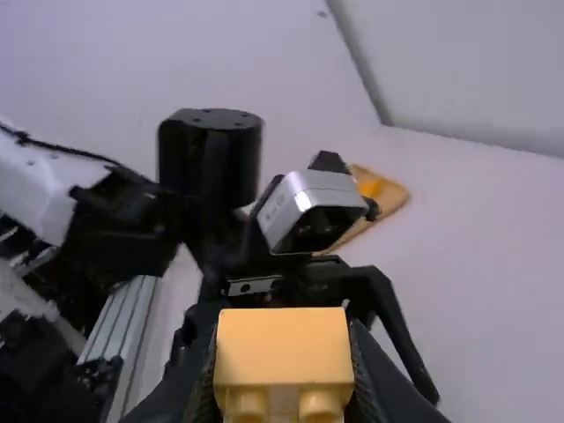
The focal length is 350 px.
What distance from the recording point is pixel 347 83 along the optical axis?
0.84 metres

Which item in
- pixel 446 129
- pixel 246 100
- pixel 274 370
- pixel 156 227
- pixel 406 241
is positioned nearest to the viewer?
pixel 274 370

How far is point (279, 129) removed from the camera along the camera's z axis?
2.767 feet

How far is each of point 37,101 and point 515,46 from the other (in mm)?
859

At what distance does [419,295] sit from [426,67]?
0.46m

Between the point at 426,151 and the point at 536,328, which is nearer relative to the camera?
the point at 536,328

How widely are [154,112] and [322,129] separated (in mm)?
399

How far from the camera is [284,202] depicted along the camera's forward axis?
0.18 m

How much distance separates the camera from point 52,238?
244mm

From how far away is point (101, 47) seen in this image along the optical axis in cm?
70.3

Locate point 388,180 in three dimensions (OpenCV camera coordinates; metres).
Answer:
(0.196, -0.066, 0.644)

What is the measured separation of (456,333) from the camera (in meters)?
0.33

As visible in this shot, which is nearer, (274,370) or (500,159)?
(274,370)

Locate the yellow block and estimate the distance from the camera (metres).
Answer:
[285,353], 0.080 metres

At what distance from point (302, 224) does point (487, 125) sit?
0.55 metres

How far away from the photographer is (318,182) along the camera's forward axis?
0.17m

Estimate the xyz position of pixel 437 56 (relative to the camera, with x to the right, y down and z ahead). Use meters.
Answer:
(0.270, -0.278, 0.599)

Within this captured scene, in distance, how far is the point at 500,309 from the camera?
1.083 feet
